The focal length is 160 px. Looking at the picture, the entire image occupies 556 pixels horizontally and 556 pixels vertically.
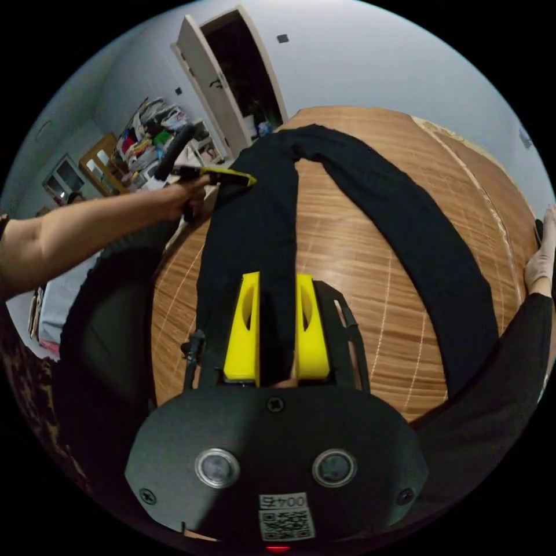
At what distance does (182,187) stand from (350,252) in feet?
1.20

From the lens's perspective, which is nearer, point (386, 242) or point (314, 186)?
point (386, 242)

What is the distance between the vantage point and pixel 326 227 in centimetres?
29.8

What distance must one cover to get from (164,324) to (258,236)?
28.4 cm

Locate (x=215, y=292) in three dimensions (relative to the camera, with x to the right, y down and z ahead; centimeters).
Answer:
(-12.3, 1.8, 29.0)

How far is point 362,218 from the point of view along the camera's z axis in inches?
11.31

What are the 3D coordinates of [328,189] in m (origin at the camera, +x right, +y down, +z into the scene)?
(0.117, -0.230, 0.348)

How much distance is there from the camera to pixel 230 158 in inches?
93.25

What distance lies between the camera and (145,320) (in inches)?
12.42

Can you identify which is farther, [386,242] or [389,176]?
[389,176]

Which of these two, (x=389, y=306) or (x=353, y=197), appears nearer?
(x=389, y=306)

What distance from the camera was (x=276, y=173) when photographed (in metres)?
0.41

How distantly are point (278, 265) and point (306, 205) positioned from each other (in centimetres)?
16.8

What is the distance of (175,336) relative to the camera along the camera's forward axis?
27.9 centimetres

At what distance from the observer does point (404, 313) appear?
0.651 ft

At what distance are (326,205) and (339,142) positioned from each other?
35.6 cm

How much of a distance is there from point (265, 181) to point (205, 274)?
29.7cm

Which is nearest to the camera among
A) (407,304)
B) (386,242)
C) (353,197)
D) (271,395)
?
(271,395)

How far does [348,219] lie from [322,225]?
0.06 m

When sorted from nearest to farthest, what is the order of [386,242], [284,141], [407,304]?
[407,304]
[386,242]
[284,141]

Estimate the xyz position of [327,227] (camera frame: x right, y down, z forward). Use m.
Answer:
(0.093, -0.109, 0.298)

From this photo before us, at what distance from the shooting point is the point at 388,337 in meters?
0.19

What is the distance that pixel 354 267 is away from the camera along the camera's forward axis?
250 mm
